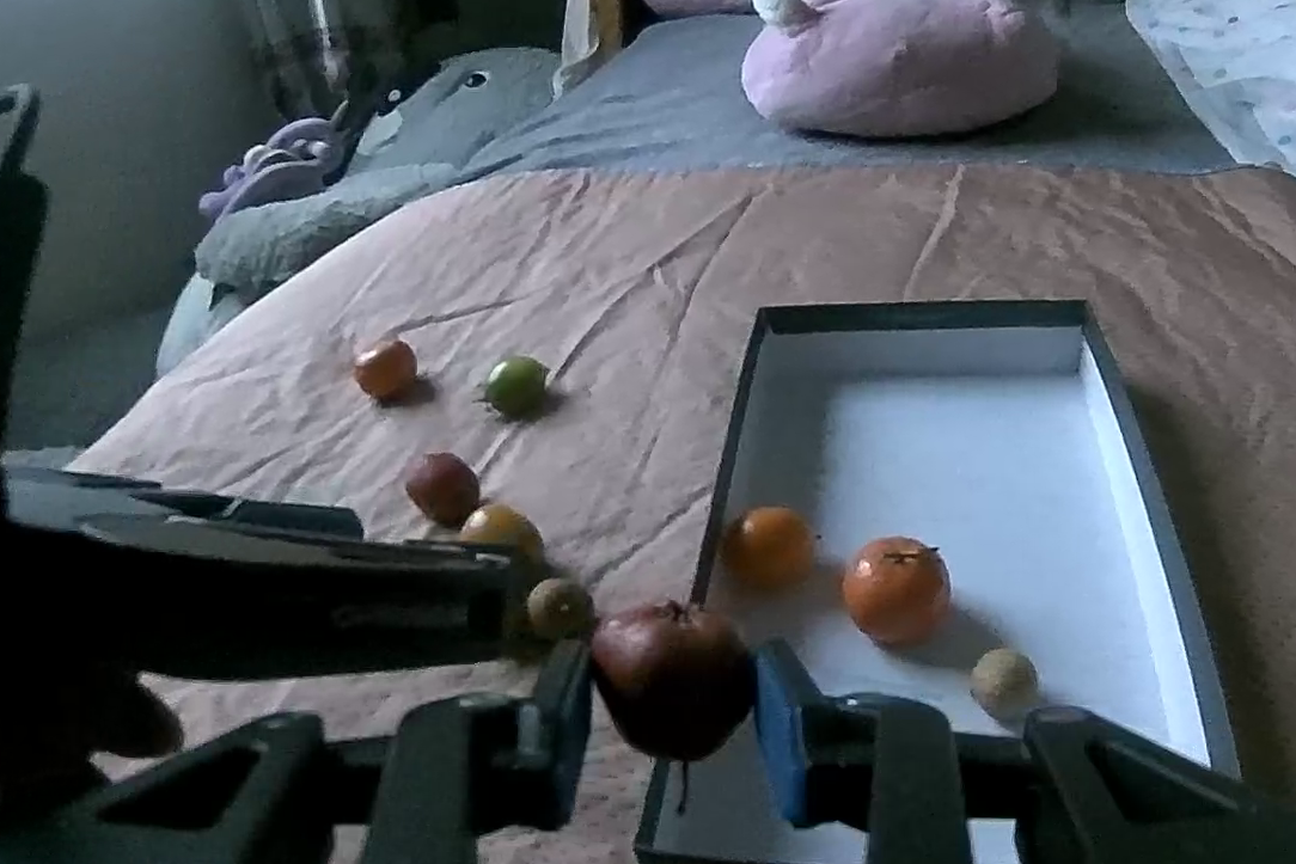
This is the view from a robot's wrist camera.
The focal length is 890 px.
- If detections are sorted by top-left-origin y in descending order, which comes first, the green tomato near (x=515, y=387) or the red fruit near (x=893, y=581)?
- The red fruit.
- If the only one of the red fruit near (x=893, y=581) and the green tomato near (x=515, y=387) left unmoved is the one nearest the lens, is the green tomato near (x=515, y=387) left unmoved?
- No.
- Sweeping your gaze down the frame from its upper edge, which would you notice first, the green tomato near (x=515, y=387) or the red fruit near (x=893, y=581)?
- The green tomato.
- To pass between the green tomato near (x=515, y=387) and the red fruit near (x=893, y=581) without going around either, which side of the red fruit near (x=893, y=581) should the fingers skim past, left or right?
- Left.
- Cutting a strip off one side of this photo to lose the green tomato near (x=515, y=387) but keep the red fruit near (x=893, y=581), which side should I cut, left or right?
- Left.
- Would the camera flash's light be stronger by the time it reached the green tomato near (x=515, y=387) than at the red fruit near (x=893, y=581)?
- No.
